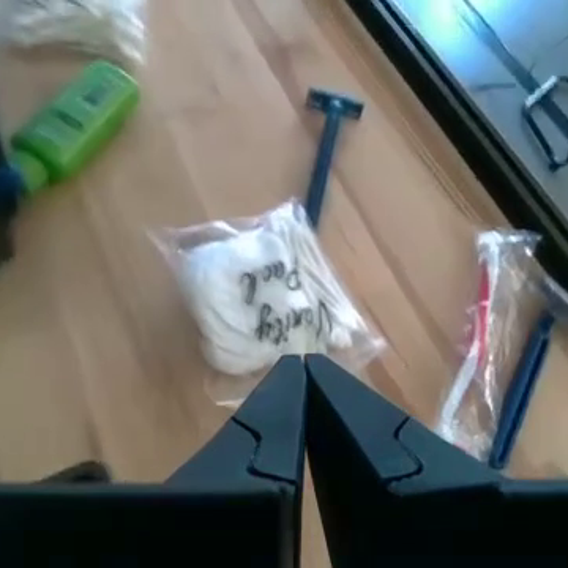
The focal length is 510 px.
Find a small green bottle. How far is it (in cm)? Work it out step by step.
Position in the image: (70, 131)
Edges: (49, 104), (95, 154)
Size in the image = √((95 - 49)² + (154 - 104)²) = 68 px
Physical size ≈ 3.7 cm
Depth = focal length × physical size / size in the image = 510 × 3.7 / 68 = 27.8 cm
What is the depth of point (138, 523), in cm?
3.4
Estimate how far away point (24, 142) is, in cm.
27.8
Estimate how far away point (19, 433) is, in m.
0.229
